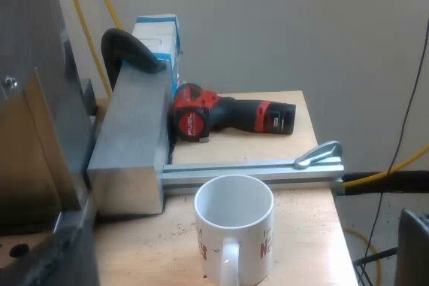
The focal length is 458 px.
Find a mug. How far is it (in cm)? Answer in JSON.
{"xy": [233, 230], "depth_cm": 43.1}
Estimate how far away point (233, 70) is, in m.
1.411
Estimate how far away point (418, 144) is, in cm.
157.9
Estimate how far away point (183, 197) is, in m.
0.610
